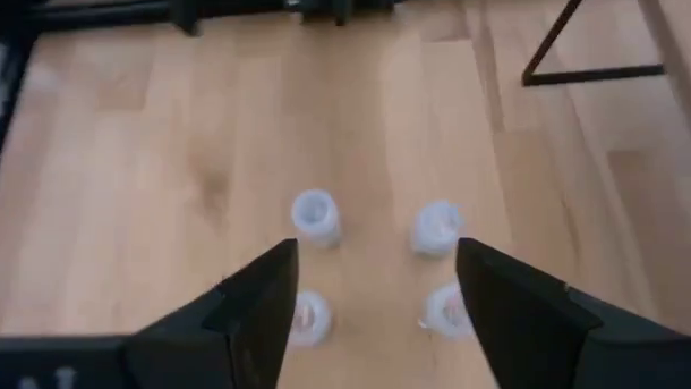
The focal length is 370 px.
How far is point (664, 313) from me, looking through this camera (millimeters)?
~265 mm.
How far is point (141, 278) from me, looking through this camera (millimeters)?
~305 mm.
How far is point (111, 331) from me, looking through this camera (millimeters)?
~293 mm.
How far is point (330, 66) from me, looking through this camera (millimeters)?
~359 mm.
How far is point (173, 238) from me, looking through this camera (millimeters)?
~314 mm.
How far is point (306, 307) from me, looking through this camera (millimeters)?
~227 mm.
